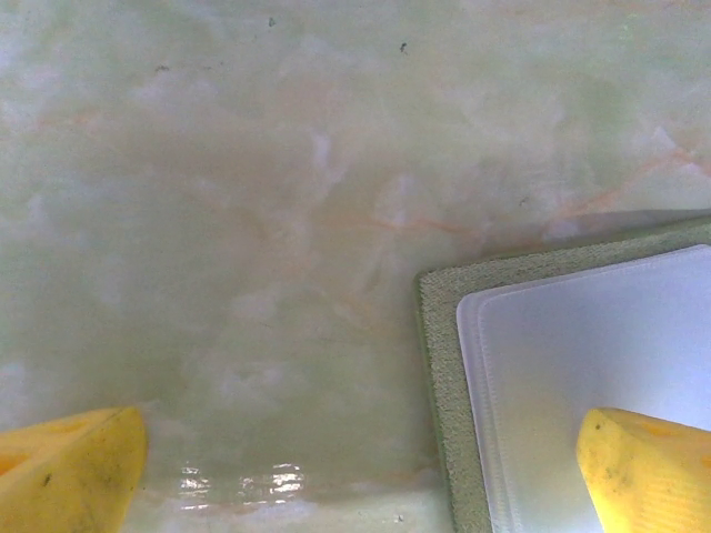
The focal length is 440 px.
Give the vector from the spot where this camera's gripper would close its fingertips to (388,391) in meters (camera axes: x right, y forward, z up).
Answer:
(0.006, 0.005, 0.001)

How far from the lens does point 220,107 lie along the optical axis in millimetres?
91

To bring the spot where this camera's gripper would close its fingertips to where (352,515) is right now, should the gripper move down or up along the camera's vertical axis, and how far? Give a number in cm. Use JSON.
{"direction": "down", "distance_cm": 2.9}

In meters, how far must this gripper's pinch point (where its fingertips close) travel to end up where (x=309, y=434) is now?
0.015

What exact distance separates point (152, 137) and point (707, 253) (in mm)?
132

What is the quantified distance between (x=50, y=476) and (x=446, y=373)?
0.077 meters

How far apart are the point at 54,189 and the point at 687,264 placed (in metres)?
0.145

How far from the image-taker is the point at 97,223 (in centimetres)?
9.1

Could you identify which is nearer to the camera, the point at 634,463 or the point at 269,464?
the point at 634,463

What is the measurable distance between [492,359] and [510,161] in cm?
4.6

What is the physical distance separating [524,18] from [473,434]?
9.7 cm

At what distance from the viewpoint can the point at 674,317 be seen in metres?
0.107

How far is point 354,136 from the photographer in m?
0.095

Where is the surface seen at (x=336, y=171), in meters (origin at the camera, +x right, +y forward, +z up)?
(-0.004, 0.095, 0.021)

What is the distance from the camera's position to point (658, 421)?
82mm

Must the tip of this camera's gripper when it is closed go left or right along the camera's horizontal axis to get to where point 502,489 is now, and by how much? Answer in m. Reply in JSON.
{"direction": "right", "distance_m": 0.035}

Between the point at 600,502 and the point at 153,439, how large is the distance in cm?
9.5

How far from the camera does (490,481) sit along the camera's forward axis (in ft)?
0.345

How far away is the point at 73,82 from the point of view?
88 mm

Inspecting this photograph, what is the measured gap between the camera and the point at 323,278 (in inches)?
3.81

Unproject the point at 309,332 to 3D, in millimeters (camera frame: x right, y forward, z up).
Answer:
(-10, 97, -15)

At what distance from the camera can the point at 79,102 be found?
8.8 cm

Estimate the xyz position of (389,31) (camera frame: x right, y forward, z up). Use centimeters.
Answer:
(0.7, 9.4, 5.1)

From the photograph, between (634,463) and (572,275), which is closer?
(634,463)
